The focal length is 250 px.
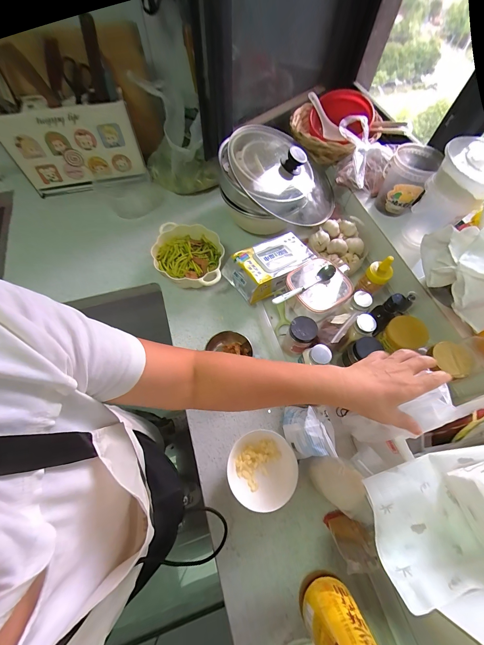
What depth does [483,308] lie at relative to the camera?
0.474 metres

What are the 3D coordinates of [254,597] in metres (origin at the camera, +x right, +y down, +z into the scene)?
(0.022, 0.468, 0.431)

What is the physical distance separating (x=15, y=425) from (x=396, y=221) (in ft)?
2.741

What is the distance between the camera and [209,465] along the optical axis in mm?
516

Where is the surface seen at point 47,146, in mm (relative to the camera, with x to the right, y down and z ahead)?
(-531, -483, 692)

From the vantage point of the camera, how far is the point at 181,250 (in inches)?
26.14

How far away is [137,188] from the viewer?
85.6cm

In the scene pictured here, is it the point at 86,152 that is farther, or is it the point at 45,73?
the point at 86,152

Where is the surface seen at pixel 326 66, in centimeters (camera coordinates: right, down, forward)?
(27.7, -84.3, 83.1)

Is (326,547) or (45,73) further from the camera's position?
(45,73)

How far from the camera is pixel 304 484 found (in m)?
0.502

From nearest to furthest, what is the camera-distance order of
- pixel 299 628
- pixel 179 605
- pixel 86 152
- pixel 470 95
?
pixel 299 628 → pixel 470 95 → pixel 86 152 → pixel 179 605

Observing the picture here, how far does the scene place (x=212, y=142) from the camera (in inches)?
30.45

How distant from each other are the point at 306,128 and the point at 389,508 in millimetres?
1057

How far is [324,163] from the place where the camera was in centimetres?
79.4

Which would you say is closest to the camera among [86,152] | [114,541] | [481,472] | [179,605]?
[114,541]

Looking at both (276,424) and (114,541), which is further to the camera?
(276,424)

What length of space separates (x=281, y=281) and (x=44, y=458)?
572 millimetres

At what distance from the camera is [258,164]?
2.475 feet

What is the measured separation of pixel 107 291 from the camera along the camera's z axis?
2.301 ft

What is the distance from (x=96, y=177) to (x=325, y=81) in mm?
844

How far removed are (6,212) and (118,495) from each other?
1.023 meters

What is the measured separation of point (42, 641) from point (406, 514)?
396 mm
